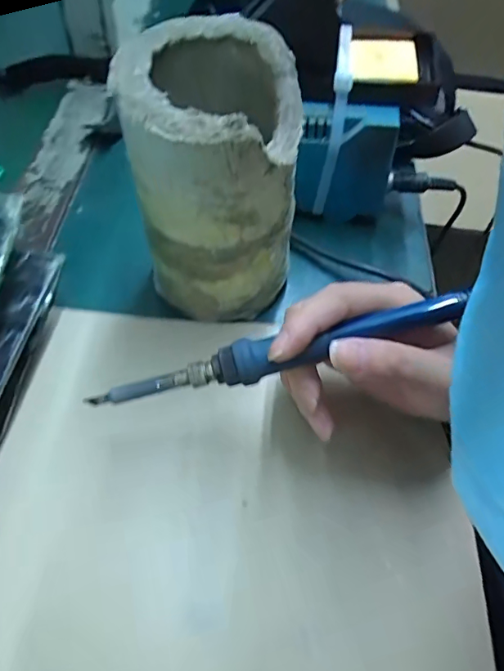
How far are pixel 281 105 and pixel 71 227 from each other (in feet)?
0.740

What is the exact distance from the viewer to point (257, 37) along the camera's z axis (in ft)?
0.885

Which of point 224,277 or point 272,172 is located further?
point 224,277

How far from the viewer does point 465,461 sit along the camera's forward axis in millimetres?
95

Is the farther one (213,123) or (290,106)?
(290,106)

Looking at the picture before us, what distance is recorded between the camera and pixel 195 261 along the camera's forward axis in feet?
0.979

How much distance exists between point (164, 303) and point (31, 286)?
0.091m

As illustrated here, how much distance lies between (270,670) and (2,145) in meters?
0.553

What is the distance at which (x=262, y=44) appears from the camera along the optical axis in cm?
26.7

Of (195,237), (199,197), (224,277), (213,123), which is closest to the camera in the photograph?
(213,123)

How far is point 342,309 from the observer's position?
0.763 feet

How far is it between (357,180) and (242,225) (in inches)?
5.89

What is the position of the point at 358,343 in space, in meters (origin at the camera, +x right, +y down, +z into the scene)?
(0.049, 0.004, 0.232)

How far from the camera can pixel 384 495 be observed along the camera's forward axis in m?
0.282

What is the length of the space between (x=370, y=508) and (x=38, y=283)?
0.235 meters

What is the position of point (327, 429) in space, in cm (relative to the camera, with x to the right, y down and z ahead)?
(3.9, 4.8, 25.7)

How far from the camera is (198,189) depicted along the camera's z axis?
0.814ft

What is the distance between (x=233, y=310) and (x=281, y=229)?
0.068 metres

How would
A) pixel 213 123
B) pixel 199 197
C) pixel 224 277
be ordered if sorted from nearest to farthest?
pixel 213 123
pixel 199 197
pixel 224 277

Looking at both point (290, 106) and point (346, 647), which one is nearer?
point (346, 647)

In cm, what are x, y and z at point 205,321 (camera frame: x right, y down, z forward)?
(-3.2, -1.0, 34.7)

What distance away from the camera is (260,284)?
328 mm

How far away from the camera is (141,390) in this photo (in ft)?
0.816
